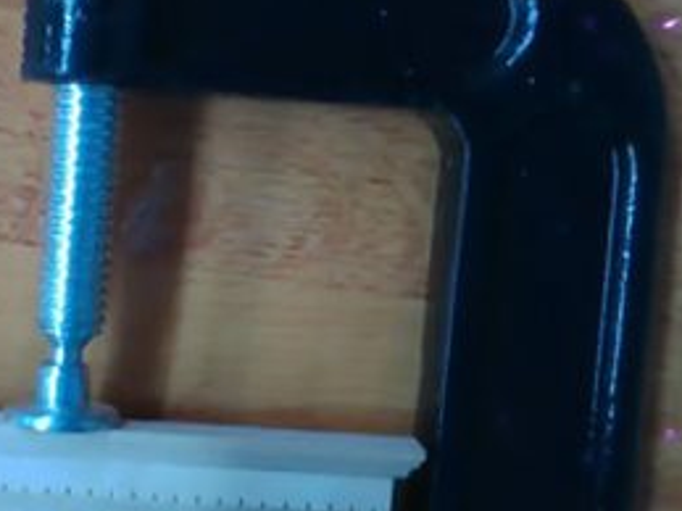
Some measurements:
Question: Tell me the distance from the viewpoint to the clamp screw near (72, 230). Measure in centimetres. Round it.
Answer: about 24 cm

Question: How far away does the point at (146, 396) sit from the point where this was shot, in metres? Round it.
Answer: about 0.26 m

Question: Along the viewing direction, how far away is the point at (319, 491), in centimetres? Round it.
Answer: about 25 cm

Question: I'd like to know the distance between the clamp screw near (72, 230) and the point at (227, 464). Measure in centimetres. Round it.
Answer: about 6 cm

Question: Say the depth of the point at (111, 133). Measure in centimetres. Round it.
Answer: about 24 cm

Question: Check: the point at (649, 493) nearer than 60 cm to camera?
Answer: yep

